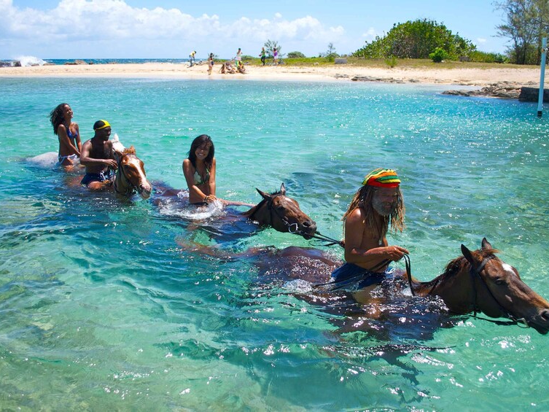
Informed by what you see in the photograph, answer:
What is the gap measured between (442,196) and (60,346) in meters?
8.05

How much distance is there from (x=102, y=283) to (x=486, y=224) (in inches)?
252

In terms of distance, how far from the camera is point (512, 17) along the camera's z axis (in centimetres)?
3498

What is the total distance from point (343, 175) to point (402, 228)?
22.6ft

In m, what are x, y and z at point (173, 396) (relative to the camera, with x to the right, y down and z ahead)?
(-0.86, 1.62, 4.02)

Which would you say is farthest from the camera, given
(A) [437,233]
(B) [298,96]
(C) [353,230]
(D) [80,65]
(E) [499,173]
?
(D) [80,65]

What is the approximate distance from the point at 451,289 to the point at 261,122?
17618 millimetres

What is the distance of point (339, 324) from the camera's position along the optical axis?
487 cm

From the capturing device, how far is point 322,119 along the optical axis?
873 inches

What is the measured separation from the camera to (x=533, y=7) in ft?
94.8

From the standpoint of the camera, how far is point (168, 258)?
264 inches

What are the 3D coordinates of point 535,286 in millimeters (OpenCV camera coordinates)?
(3335, 1034, 5940)

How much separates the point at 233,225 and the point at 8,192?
5.52 meters

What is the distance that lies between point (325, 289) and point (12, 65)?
3091 inches

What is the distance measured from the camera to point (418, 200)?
9754 millimetres

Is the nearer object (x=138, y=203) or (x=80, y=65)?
(x=138, y=203)

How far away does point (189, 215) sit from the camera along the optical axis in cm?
788

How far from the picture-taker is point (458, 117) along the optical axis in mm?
23096

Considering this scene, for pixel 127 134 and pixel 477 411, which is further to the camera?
pixel 127 134

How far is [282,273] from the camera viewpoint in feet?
19.0

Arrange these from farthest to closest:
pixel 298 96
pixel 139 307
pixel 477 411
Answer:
pixel 298 96
pixel 139 307
pixel 477 411

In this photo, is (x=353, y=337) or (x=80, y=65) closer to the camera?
(x=353, y=337)

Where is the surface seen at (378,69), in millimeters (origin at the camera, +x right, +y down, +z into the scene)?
(11083, -14486, 49692)
